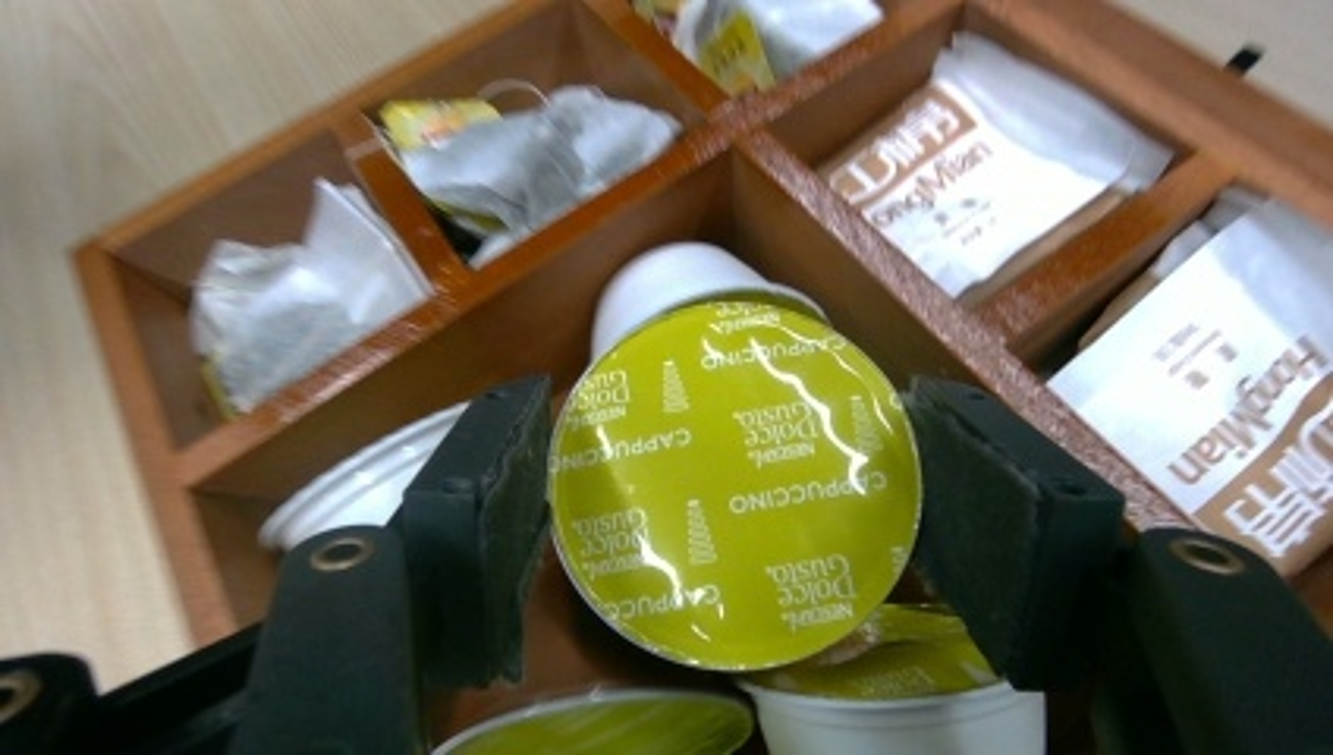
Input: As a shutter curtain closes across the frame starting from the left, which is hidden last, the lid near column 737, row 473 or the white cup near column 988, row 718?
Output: the white cup
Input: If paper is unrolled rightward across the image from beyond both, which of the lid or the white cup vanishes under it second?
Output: the white cup
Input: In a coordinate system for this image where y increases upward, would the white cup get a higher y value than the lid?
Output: no
